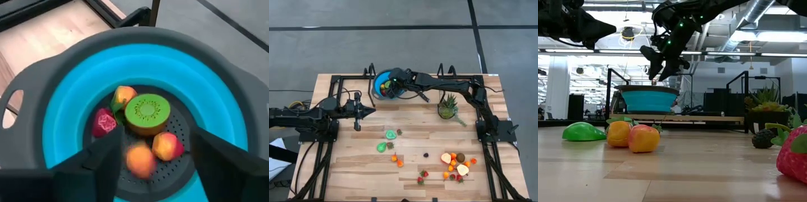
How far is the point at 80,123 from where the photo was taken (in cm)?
20.3

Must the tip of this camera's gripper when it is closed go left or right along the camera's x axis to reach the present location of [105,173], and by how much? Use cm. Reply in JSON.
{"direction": "left", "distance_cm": 2.6}

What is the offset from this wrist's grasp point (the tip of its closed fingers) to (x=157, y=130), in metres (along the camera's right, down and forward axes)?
(0.010, 0.013, 0.091)

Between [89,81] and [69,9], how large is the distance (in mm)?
262

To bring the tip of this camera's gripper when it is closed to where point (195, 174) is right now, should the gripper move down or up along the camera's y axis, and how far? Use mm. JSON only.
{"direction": "down", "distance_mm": 60}

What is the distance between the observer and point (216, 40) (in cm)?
150.3

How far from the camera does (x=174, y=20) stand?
1582mm

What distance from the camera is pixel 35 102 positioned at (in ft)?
0.501

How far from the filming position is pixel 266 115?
0.155m

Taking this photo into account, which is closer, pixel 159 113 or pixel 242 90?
pixel 242 90

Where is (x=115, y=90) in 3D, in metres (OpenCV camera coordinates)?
(-0.023, -0.013, 0.226)

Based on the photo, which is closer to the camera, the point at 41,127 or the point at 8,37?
the point at 41,127

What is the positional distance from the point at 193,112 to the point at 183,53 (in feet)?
0.239

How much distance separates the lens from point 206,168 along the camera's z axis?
8.3cm

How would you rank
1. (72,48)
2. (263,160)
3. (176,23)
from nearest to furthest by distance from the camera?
(263,160) < (72,48) < (176,23)

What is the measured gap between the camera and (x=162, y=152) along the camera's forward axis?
7.50 inches

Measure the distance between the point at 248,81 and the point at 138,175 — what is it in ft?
0.466

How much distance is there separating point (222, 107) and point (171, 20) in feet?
5.188

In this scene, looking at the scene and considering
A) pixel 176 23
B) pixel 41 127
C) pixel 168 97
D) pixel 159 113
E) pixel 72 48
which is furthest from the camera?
pixel 176 23

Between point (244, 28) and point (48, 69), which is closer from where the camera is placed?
point (48, 69)

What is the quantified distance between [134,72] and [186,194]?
14.2cm

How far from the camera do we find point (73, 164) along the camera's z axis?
0.203 ft

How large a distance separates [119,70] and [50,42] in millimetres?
203

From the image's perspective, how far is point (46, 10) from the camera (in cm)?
37.7

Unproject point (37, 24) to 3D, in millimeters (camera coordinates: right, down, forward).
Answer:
(-189, -148, 362)

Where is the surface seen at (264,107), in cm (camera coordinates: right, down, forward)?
(11.7, 0.6, 15.8)

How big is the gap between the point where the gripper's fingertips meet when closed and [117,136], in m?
0.030
